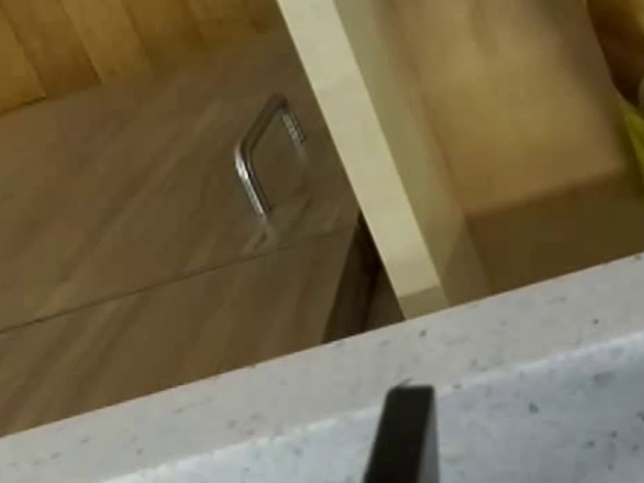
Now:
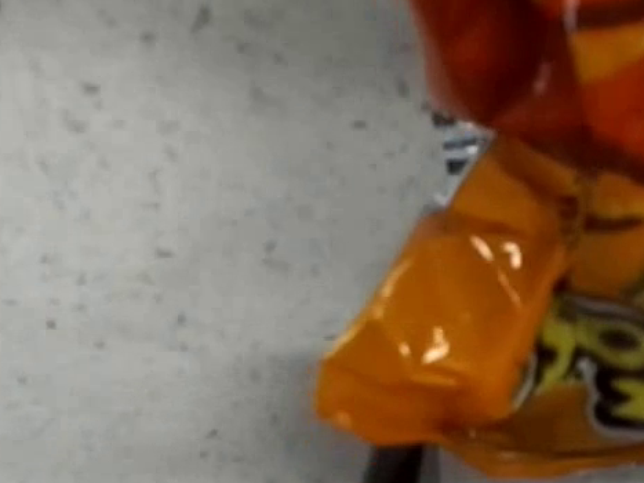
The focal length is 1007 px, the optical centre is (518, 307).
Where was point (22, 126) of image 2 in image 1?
out of view
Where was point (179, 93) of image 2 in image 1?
out of view
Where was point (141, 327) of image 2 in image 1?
out of view
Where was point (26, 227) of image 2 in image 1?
out of view
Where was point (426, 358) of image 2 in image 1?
out of view
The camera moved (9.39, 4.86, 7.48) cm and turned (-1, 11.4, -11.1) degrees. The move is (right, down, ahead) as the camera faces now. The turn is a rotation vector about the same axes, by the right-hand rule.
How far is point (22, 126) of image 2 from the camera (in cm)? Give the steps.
Same point in image 1: out of view, so can't triangulate
Depth ≈ 14.8 cm
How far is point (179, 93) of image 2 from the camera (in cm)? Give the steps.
Same point in image 1: out of view, so can't triangulate
Depth ≈ 14.8 cm
